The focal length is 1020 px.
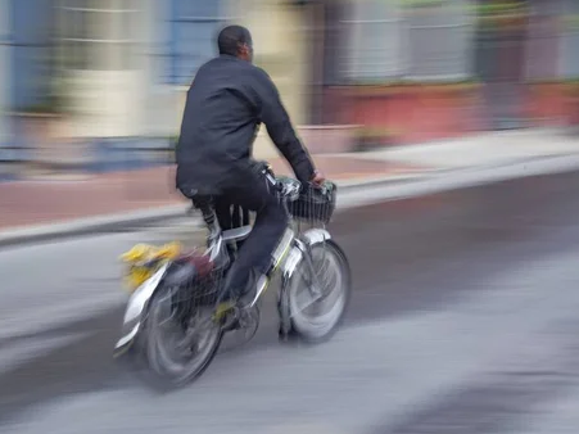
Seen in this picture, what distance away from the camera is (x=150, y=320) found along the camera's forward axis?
487 cm

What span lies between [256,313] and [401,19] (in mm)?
11856

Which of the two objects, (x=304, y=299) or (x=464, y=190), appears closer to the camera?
(x=304, y=299)

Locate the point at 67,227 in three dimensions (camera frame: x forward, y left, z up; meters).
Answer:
(9.24, 2.02, -0.10)

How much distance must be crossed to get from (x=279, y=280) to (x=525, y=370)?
1.42 meters

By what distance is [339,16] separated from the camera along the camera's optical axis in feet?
51.5

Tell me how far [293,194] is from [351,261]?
2641mm

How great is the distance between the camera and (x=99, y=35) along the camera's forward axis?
43.4 feet

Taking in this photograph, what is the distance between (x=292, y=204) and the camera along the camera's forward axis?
5.57m

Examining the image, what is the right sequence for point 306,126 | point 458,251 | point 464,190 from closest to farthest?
point 458,251 → point 464,190 → point 306,126

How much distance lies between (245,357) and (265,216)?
80 centimetres

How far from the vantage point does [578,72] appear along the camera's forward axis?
2129 centimetres

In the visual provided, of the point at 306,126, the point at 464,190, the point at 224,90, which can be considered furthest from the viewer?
the point at 306,126

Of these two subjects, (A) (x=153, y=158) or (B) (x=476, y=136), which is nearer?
(A) (x=153, y=158)

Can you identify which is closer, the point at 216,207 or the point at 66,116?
the point at 216,207

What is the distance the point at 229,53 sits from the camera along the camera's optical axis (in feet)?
17.3

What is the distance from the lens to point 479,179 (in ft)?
42.9

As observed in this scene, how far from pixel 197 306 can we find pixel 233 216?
0.57 m

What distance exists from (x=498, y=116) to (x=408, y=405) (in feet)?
47.8

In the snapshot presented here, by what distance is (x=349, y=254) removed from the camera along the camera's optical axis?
8.32 meters

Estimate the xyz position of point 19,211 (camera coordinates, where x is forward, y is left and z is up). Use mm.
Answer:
(9842, 2610, 56)

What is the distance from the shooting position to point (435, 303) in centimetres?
672

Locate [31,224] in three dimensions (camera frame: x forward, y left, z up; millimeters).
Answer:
(9313, 2364, -65)
